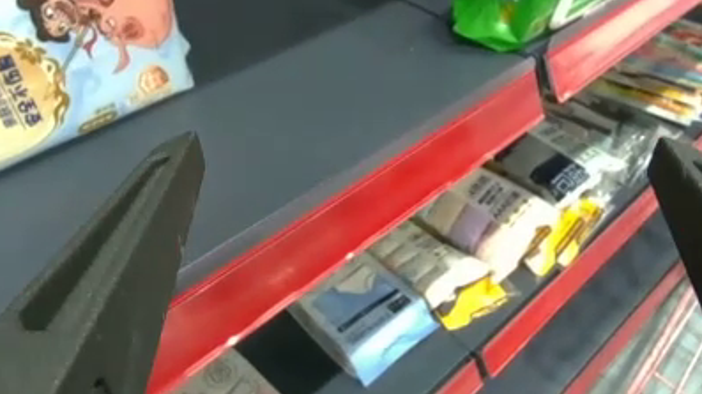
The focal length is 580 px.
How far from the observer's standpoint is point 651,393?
1.150 m

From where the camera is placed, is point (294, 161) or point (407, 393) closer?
point (294, 161)

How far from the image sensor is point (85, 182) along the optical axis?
1.155ft

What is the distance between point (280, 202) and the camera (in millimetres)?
325

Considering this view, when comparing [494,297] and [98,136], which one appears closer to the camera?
[98,136]

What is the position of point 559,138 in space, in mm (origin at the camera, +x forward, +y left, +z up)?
(841, -312, 87)

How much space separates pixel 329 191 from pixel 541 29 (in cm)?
21.7

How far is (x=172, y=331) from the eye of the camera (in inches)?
11.64

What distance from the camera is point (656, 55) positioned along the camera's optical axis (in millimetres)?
1102

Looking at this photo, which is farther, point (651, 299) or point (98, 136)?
point (651, 299)

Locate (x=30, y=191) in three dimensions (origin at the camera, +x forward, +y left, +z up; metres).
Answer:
(0.351, 0.187, 0.003)

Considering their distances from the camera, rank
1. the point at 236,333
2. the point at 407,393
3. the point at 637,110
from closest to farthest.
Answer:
1. the point at 236,333
2. the point at 407,393
3. the point at 637,110

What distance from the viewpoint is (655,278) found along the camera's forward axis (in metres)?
1.256

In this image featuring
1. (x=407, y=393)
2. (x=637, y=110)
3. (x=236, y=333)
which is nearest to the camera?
(x=236, y=333)

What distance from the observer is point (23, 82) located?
1.110 ft

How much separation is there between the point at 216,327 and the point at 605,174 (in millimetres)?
678

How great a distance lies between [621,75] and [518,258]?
0.508 meters

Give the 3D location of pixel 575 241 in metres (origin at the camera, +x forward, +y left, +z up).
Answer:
(0.800, -0.318, -0.063)

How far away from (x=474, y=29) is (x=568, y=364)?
2.957ft

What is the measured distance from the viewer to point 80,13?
338 millimetres

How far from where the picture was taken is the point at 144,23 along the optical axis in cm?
36.1

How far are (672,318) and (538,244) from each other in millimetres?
499

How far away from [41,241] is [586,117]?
0.855 m
